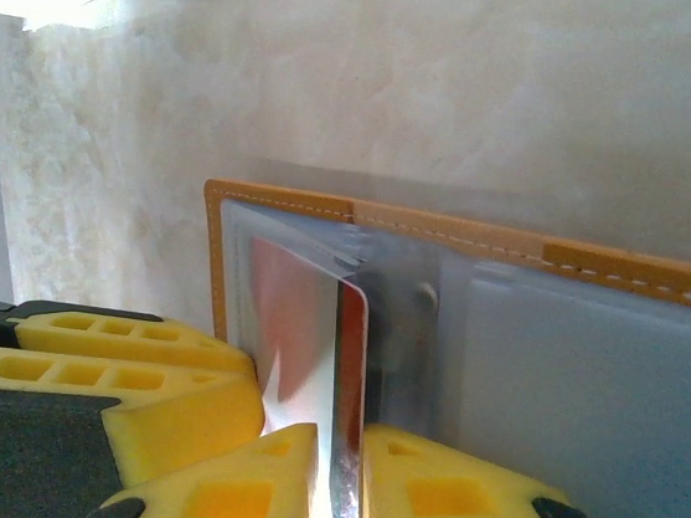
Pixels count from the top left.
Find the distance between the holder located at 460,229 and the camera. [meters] 0.091
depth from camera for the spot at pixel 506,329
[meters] 0.082
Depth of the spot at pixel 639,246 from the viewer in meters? 0.070
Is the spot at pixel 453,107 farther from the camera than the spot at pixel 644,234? Yes.
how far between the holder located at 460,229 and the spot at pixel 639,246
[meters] 0.030
